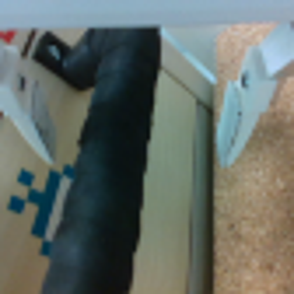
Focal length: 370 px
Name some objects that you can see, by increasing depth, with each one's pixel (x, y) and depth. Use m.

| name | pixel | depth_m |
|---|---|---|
| black padded tube | [103, 208] | 0.135 |
| light wooden cabinet | [162, 253] | 0.265 |

